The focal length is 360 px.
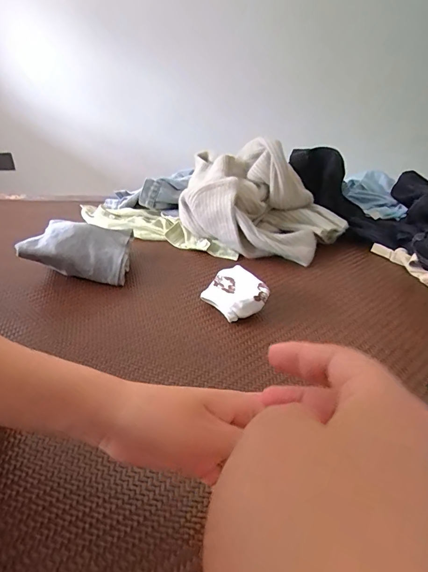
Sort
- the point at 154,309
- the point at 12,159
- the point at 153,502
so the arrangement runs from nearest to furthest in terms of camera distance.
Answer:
the point at 153,502 < the point at 154,309 < the point at 12,159

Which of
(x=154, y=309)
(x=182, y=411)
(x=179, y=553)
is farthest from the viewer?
(x=154, y=309)

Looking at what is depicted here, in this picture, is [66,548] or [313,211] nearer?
[66,548]

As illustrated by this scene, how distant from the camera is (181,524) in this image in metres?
0.29

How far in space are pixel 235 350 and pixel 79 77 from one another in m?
1.72

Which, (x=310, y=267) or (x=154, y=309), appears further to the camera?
(x=310, y=267)

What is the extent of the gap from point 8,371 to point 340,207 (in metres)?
0.77

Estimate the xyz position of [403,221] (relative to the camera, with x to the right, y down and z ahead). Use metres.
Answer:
(0.367, -0.125, 0.704)

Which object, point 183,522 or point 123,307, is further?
point 123,307

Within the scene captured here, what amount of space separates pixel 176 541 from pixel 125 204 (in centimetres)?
72.9

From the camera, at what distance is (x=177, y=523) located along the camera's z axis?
28.9 cm

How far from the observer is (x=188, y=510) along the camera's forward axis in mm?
296

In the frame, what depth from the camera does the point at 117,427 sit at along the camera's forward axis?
0.726ft

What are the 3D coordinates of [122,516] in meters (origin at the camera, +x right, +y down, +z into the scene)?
(-0.074, 0.187, 0.295)

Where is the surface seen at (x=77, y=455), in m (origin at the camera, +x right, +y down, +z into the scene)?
(-0.126, 0.156, 0.335)

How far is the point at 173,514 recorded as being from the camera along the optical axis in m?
0.29

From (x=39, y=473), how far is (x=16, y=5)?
2092 millimetres

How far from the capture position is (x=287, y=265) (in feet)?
2.25

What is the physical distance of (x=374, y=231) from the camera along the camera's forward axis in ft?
2.38

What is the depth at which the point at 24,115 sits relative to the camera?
6.029 feet

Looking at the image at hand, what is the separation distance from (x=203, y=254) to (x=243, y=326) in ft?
0.80

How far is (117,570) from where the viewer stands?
0.26 metres

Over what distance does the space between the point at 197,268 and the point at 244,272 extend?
0.15 m
